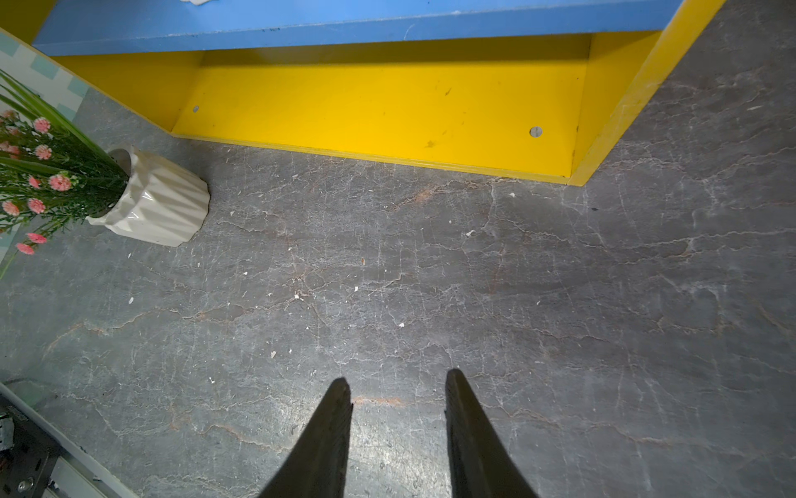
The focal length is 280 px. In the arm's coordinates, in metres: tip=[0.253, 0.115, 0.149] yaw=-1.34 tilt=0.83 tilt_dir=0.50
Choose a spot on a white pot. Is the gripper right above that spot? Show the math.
White pot: pixel (158, 213)
Spot straight below the gripper: (442, 367)
Error right in the picture ≈ -0.286 m
Error up in the picture ≈ 0.136 m
Picture right, in the arm's axes = (cos(yaw), sin(yaw)) = (cos(-1.34), sin(-1.34)) = (0.229, -0.973)
Picture up, in the arm's axes = (-sin(yaw), cos(yaw)) = (0.973, 0.229)
Move = error right × picture right + error up × picture up = -0.286 × (0.229, -0.973) + 0.136 × (0.973, 0.229) = (0.067, 0.309) m
New position = tip + move = (0.253, 0.115) + (0.067, 0.309) = (0.320, 0.424) m
Length of the move = √(0.067² + 0.309²) = 0.316 m
Lined up (within 0.02 m)? 0.316 ≥ 0.02, so no
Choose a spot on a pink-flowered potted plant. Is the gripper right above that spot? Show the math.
Pink-flowered potted plant: pixel (62, 182)
Spot straight below the gripper: (442, 367)
Error right in the picture ≈ -0.257 m
Error up in the picture ≈ 0.120 m
Picture right, in the arm's axes = (cos(yaw), sin(yaw)) = (cos(-1.34), sin(-1.34)) = (0.229, -0.973)
Picture up, in the arm's axes = (-sin(yaw), cos(yaw)) = (0.973, 0.229)
Move = error right × picture right + error up × picture up = -0.257 × (0.229, -0.973) + 0.120 × (0.973, 0.229) = (0.058, 0.278) m
New position = tip + move = (0.253, 0.115) + (0.058, 0.278) = (0.311, 0.393) m
Length of the move = √(0.058² + 0.278²) = 0.284 m
Lined up (within 0.02 m)? 0.284 ≥ 0.02, so no
